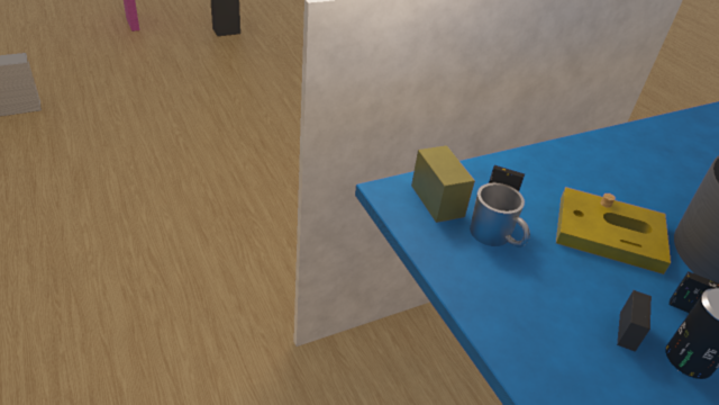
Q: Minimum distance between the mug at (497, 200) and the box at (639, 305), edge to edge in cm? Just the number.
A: 17
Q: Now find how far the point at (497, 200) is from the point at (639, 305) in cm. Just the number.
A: 28
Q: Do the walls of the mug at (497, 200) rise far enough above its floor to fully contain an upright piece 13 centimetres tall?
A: no
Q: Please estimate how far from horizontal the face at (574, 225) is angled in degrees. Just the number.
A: 0
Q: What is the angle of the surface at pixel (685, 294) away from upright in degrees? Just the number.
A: 0
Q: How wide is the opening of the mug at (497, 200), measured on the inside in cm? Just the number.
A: 7
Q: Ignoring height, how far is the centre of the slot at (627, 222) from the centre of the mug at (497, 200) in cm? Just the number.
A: 24
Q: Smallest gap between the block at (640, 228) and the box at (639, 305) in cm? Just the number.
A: 12
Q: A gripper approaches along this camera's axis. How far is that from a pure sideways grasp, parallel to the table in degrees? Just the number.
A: 40
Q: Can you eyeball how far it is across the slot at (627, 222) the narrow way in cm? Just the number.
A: 3
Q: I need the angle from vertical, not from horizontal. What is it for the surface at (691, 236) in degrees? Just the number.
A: 2
